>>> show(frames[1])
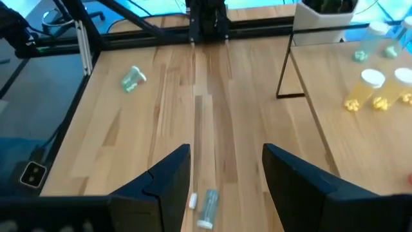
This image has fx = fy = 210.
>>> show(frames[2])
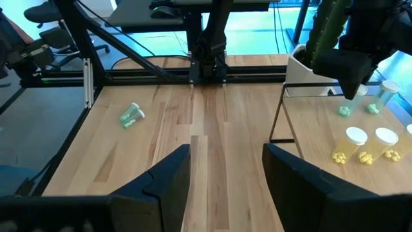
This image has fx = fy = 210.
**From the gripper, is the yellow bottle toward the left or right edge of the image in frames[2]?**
right

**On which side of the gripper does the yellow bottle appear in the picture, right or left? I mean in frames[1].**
right

